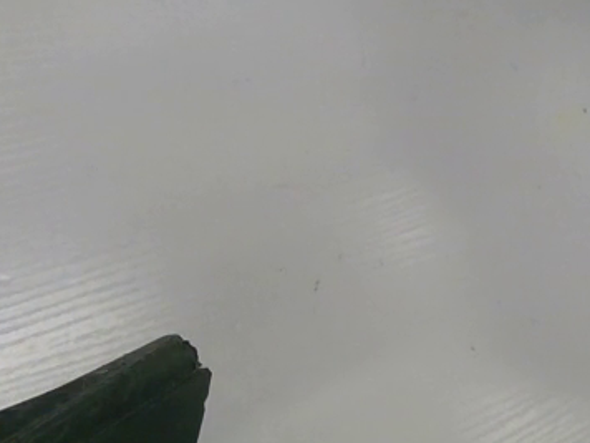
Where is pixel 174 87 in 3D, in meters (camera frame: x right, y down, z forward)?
(-0.053, -0.062, 0.355)

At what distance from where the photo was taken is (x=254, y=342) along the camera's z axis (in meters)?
0.333

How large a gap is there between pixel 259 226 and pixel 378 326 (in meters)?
0.075

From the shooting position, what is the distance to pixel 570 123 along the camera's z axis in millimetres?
428

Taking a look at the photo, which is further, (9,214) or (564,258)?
(564,258)

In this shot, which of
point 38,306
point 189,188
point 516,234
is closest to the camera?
point 38,306

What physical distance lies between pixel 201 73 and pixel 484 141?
15.8 centimetres

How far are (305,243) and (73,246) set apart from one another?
0.332 feet

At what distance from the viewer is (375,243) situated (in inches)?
14.36

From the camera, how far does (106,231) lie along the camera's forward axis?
328 millimetres

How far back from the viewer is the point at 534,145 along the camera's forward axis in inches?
16.31

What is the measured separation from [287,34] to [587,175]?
7.75 inches

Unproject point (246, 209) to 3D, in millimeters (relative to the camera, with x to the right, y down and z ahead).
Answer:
(-21, -5, 349)

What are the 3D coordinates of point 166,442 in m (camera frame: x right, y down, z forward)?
(-0.022, 0.040, 0.133)

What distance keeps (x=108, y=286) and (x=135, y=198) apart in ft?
0.134

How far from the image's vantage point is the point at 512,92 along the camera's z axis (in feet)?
1.375

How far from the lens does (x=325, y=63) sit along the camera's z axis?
38.3 centimetres

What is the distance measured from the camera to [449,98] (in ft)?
1.323

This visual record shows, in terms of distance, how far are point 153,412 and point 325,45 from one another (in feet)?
0.951

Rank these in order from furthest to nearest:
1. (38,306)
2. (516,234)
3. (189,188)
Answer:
(516,234)
(189,188)
(38,306)

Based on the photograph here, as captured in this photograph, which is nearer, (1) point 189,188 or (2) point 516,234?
(1) point 189,188

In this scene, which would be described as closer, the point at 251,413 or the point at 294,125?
the point at 251,413

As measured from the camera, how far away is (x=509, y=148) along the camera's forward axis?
1.337 ft
